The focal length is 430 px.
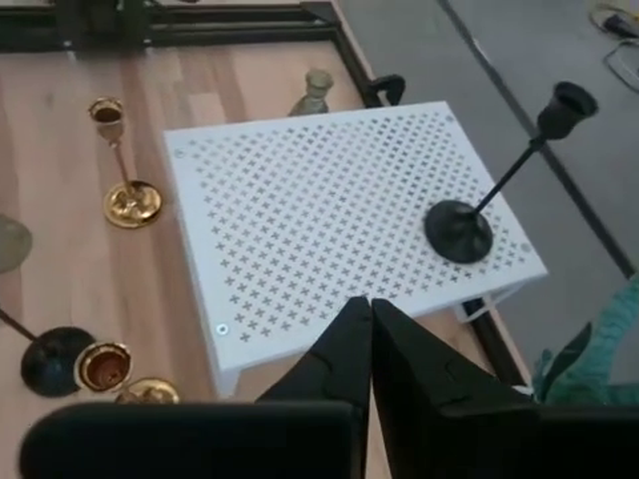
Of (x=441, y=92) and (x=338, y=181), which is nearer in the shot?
(x=338, y=181)

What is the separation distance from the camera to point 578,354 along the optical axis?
14.03 inches

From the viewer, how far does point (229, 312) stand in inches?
13.23

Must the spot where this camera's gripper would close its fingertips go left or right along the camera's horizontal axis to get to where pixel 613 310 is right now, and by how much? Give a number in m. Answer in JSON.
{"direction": "right", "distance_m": 0.216}

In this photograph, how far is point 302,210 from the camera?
396mm

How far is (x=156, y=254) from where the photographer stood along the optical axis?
511 mm

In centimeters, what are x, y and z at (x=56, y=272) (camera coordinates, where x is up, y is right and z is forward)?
(-3.6, -28.8, 47.9)

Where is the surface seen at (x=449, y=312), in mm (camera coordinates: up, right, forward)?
(-92, 165, 547)

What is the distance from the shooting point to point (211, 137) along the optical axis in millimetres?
415

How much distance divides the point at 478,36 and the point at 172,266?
2.528m

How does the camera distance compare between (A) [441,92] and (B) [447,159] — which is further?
(A) [441,92]

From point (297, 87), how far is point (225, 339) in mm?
490

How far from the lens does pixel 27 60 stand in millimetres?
615

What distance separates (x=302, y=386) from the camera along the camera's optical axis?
6.3 centimetres

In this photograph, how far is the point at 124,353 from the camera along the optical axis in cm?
27.7

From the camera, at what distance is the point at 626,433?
3.4 cm

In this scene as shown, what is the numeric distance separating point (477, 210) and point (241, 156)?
0.729 ft

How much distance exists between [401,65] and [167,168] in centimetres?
189.2

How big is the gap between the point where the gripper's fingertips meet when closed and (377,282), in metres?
0.269

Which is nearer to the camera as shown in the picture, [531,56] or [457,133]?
[457,133]

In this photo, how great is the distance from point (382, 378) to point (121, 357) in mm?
240

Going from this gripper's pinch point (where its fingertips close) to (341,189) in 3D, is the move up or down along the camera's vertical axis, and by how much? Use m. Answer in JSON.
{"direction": "up", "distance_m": 0.067}

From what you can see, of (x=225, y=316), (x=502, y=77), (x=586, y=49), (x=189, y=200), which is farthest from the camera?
(x=586, y=49)

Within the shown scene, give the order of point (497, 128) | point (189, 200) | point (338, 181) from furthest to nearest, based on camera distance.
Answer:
1. point (497, 128)
2. point (338, 181)
3. point (189, 200)

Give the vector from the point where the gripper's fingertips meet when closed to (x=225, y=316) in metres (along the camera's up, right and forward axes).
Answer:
(-0.040, -0.085, 0.226)

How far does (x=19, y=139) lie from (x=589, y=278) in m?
1.898

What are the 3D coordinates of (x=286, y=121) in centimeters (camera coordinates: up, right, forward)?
(12.1, -3.3, 44.5)
